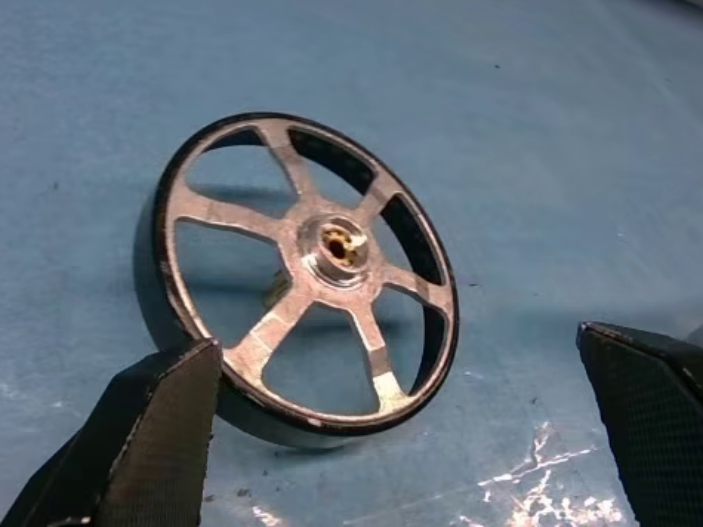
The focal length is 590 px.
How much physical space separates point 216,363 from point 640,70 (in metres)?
0.43

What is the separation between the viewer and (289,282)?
0.444 ft

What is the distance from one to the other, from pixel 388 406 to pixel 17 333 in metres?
0.08

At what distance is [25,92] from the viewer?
16.0cm

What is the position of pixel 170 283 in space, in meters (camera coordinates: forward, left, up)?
(0.119, 0.037, -0.004)

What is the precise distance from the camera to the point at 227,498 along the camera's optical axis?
0.12 metres

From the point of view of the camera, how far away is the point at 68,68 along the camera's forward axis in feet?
0.56

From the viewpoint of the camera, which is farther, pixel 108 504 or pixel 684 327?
pixel 684 327

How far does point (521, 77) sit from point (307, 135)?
0.19 m

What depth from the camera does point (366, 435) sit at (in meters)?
0.13

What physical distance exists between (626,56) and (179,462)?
451 mm

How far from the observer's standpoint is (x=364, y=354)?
138 mm

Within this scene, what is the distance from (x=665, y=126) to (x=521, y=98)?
147 mm

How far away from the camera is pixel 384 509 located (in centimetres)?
13.5

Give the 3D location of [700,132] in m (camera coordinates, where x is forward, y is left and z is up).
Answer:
(0.405, -0.242, 0.091)

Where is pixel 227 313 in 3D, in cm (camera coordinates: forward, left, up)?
(15.0, 3.2, -1.3)

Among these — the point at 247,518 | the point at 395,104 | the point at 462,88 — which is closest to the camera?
the point at 247,518

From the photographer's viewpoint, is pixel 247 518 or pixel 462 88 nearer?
pixel 247 518

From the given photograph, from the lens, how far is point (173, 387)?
0.08 metres

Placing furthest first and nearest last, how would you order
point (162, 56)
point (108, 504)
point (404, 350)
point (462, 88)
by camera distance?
point (462, 88) > point (162, 56) > point (404, 350) > point (108, 504)

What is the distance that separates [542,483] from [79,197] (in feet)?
0.48

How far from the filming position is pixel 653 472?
81 mm

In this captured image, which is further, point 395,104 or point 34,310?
point 395,104
